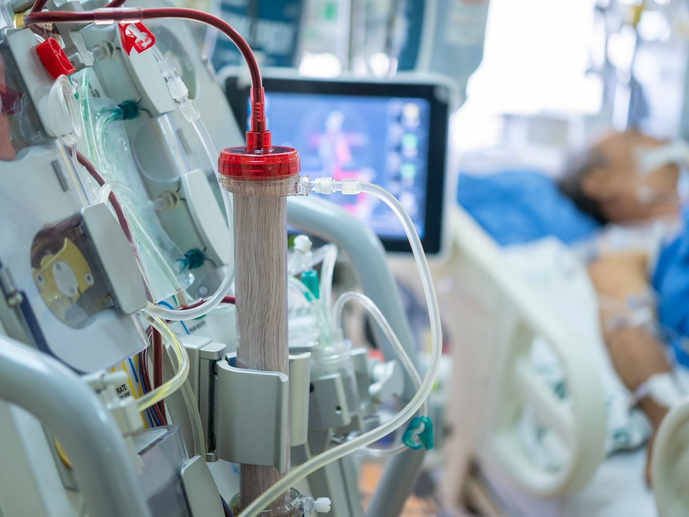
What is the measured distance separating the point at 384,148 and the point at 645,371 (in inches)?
40.7

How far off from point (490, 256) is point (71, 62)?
1489mm

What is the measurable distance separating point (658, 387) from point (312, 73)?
122cm

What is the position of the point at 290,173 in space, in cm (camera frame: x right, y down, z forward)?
(-4, -7, 59)

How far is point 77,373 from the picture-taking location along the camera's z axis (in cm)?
57

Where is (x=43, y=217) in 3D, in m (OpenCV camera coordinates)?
(-0.25, -0.03, 0.58)

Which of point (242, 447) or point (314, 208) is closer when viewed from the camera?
point (242, 447)

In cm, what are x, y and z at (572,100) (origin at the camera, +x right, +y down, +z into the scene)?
(114, -79, 356)

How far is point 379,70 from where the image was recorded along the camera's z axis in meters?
2.26

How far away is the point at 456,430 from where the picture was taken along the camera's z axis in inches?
84.4

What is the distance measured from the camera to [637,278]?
2.41 m

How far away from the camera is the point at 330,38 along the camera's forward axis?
8.58ft

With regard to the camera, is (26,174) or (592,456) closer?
(26,174)

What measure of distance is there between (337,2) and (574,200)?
1257mm

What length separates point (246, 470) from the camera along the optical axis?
0.67 metres

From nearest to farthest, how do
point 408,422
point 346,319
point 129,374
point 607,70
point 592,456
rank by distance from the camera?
point 129,374, point 408,422, point 592,456, point 346,319, point 607,70

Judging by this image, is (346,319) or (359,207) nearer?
(359,207)

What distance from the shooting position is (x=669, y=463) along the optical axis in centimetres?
111

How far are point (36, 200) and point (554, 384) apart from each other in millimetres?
1589

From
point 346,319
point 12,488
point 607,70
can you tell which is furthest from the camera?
point 607,70

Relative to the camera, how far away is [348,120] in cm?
167

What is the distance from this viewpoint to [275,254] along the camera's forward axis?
2.00 ft

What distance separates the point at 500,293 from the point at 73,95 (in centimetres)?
146
